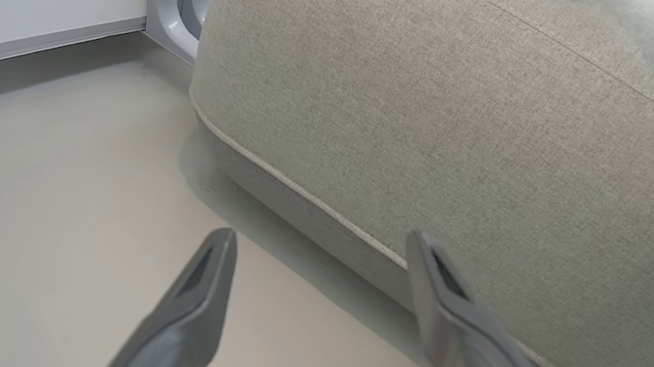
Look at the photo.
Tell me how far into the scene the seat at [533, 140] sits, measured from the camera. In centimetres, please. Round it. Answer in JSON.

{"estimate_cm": 30}

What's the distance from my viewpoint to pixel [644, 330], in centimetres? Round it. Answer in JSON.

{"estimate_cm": 31}

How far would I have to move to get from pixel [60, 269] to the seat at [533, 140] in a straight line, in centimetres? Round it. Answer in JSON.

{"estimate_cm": 42}

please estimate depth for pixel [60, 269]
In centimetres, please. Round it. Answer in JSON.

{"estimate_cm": 38}

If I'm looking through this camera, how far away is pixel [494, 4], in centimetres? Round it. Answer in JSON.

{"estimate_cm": 31}

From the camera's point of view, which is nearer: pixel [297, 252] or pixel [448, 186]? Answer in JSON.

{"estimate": "pixel [448, 186]"}

